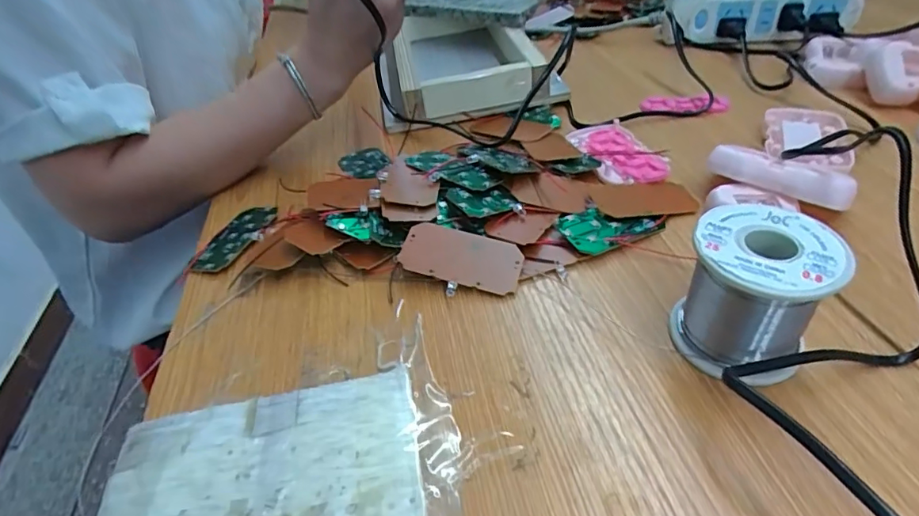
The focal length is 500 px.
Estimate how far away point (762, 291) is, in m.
0.217
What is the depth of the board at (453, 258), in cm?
31.6
